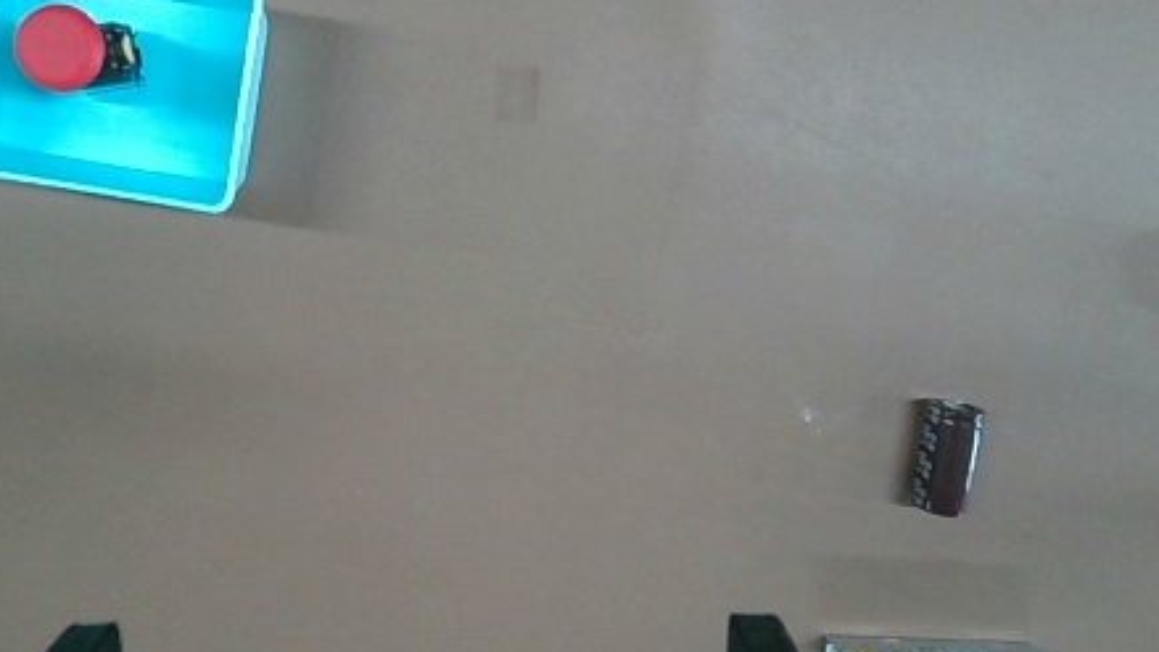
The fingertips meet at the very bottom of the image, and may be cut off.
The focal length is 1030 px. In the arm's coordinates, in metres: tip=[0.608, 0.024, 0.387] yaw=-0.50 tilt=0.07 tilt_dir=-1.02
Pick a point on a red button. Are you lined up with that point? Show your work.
Red button: at (54, 48)
Spot straight below the gripper: (432, 280)
Error right in the picture: about -0.167 m
Error up in the picture: about 0.122 m
Picture right, in the arm's axes = (cos(yaw), sin(yaw)) = (cos(-0.50), sin(-0.50)) = (0.878, -0.479)
Picture up, in the arm's axes = (-sin(yaw), cos(yaw)) = (0.479, 0.878)
Move = error right * picture right + error up * picture up = -0.167 * (0.878, -0.479) + 0.122 * (0.479, 0.878) = (-0.088, 0.187) m
Goal = tip + move = (0.608, 0.024) + (-0.088, 0.187) = (0.520, 0.211) m
Length of the move = sqrt((-0.088)^2 + 0.187^2) = 0.207 m
Lined up (within 0.02 m)? 0.207 >= 0.02, so no
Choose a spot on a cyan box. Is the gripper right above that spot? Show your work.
Cyan box: at (83, 154)
Spot straight below the gripper: (432, 280)
Error right in the picture: about -0.184 m
Error up in the picture: about 0.073 m
Picture right, in the arm's axes = (cos(yaw), sin(yaw)) = (cos(-0.50), sin(-0.50)) = (0.878, -0.479)
Picture up, in the arm's axes = (-sin(yaw), cos(yaw)) = (0.479, 0.878)
Move = error right * picture right + error up * picture up = -0.184 * (0.878, -0.479) + 0.073 * (0.479, 0.878) = (-0.127, 0.152) m
Goal = tip + move = (0.608, 0.024) + (-0.127, 0.152) = (0.481, 0.176) m
Length of the move = sqrt((-0.127)^2 + 0.152^2) = 0.198 m
Lined up (within 0.02 m)? 0.198 >= 0.02, so no
